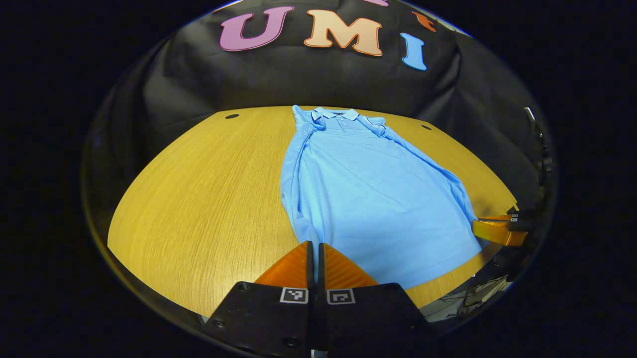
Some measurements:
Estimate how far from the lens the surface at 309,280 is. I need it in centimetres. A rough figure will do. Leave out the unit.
8
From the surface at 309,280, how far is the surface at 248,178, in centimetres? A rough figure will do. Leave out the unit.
19
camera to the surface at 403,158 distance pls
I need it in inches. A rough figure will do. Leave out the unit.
12
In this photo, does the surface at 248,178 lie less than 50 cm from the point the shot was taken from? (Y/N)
Y
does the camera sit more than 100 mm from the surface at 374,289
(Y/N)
N
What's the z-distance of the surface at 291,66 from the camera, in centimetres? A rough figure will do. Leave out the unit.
45
